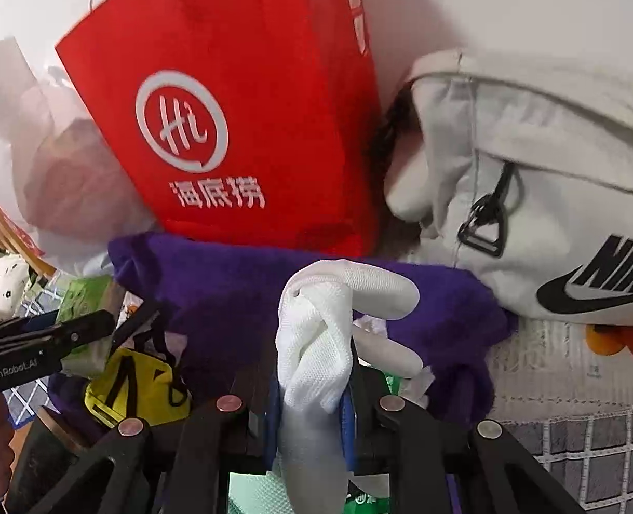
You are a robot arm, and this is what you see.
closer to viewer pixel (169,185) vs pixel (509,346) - pixel (509,346)
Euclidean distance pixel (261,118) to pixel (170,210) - 15.9 cm
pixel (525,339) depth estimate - 20.0 cm
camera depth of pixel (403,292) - 11.0 cm
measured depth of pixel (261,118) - 18.3 cm
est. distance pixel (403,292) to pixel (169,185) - 23.3 cm
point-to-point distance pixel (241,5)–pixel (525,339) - 28.8 cm
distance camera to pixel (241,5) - 12.9 cm
